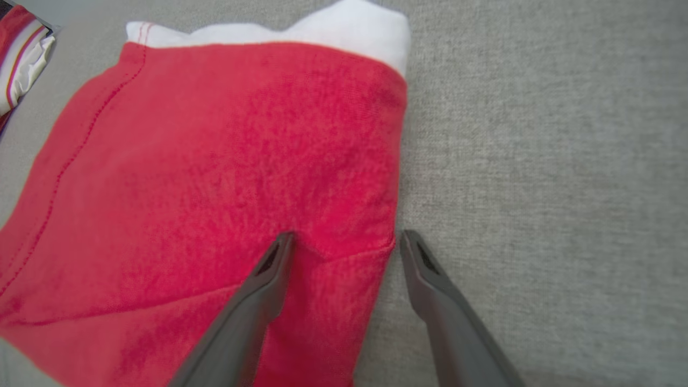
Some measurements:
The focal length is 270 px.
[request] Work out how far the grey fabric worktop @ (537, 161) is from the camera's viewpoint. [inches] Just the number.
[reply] 3.3
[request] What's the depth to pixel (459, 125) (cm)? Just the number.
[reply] 9.5
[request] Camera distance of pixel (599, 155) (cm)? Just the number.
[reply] 7.8
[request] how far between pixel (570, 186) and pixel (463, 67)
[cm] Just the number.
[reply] 5.6
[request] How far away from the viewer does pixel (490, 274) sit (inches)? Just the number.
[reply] 3.1
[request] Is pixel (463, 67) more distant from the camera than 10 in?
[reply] nope
